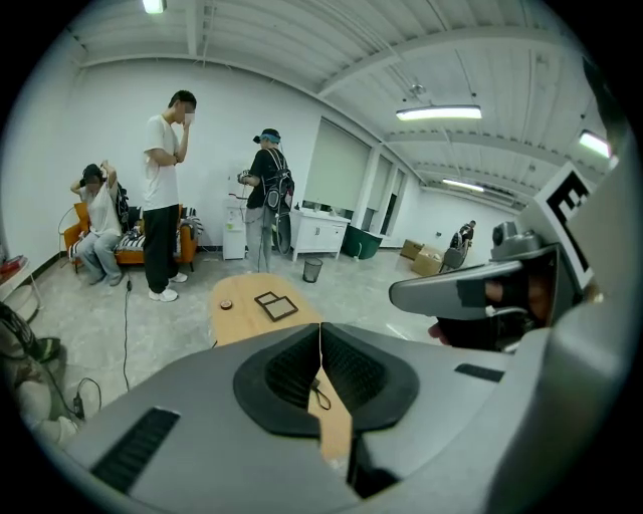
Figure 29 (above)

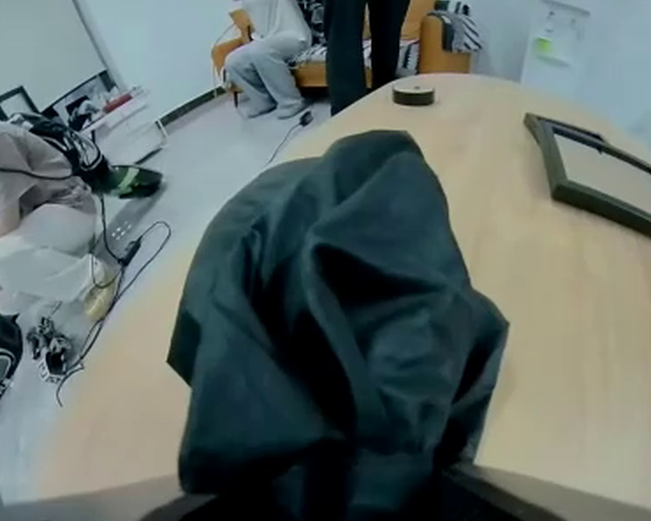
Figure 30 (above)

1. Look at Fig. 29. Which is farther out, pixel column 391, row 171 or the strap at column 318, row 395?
pixel column 391, row 171
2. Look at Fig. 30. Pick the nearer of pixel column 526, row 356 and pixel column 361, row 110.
pixel column 526, row 356
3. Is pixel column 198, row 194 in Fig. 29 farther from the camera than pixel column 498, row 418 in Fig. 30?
yes
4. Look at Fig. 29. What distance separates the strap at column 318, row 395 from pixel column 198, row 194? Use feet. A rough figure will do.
8 ft
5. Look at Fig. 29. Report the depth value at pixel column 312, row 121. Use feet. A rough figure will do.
7 ft
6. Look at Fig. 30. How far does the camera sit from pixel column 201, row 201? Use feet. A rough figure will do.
4 ft
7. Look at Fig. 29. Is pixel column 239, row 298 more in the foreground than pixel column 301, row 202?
yes
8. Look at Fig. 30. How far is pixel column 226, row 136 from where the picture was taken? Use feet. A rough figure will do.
6 ft
